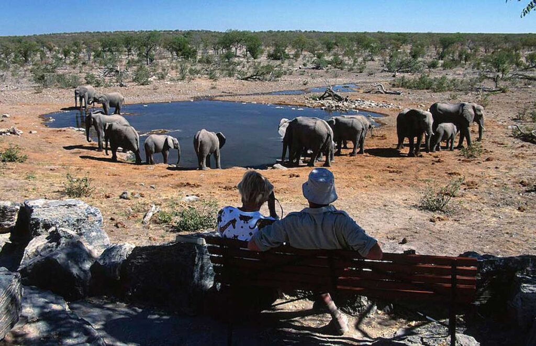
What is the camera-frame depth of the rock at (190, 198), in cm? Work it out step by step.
Edge pixels: (181, 199), (199, 198)
Physical size across the view ≈ 33.9 cm
Size in the image = √((199 − 181)² + (199 − 198)²) = 18 px
Focal length ≈ 480 px
Depth = focal length × physical size / size in the image = 480 × 33.9 / 18 = 904.0 cm
